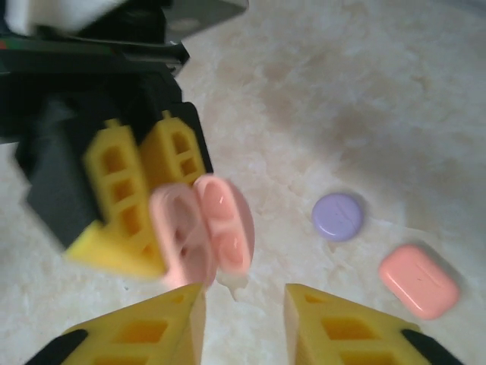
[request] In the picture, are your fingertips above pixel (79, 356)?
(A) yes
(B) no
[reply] A
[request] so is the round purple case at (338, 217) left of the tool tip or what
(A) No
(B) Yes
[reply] A
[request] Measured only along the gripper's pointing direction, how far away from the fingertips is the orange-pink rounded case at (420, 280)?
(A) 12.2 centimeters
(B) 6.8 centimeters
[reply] A
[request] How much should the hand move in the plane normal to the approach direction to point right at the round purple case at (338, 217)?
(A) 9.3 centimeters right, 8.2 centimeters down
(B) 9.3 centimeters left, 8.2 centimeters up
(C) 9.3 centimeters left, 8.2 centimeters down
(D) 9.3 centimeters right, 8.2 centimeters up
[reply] A
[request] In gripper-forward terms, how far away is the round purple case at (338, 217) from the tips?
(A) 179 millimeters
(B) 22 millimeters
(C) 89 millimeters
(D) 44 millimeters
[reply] A
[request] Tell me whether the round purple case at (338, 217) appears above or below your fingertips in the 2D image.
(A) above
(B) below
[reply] A
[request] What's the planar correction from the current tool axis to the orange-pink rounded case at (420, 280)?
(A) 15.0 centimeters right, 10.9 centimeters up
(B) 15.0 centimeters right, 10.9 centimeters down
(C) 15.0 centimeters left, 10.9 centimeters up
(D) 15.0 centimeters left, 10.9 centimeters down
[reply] B
